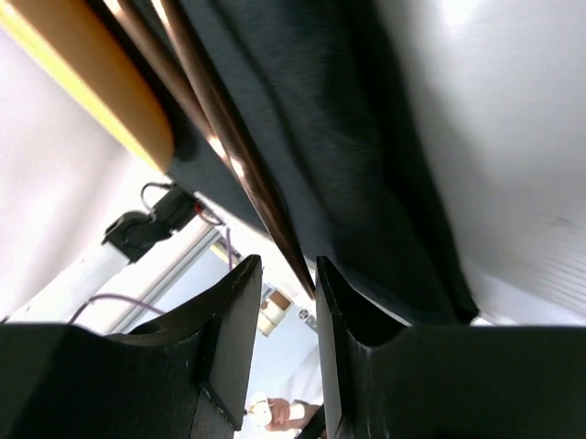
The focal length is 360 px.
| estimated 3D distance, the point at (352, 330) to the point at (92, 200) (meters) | 0.88 |
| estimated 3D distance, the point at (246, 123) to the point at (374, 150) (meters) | 0.06 |
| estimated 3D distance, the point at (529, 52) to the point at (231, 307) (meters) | 0.08 |
